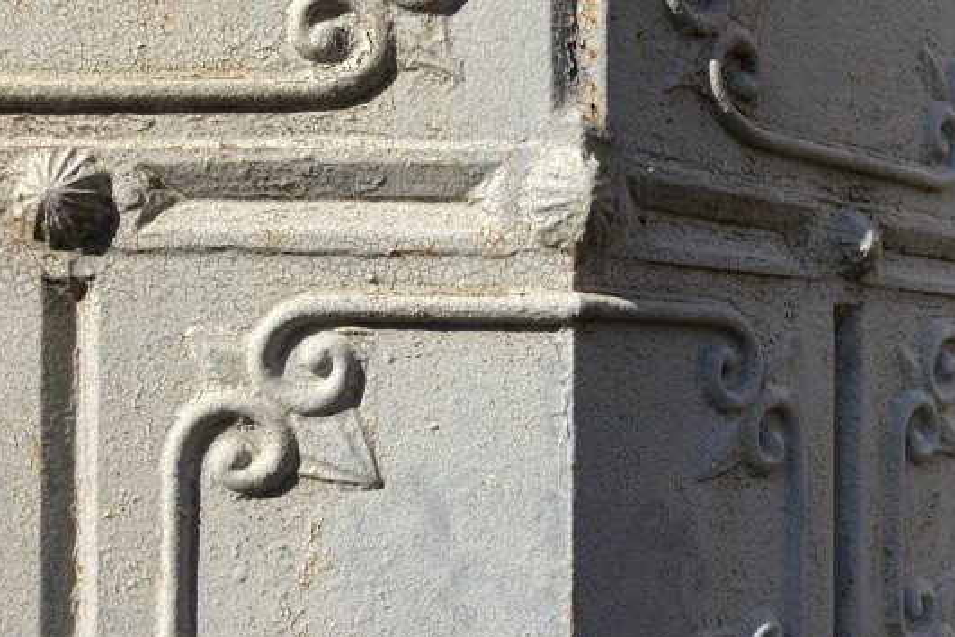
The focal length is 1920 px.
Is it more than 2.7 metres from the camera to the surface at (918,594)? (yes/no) no
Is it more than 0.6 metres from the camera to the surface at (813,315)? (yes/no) yes
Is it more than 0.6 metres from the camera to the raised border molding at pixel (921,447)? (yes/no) yes
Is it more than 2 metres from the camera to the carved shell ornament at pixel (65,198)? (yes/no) no
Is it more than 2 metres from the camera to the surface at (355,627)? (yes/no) no
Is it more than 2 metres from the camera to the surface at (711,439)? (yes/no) no
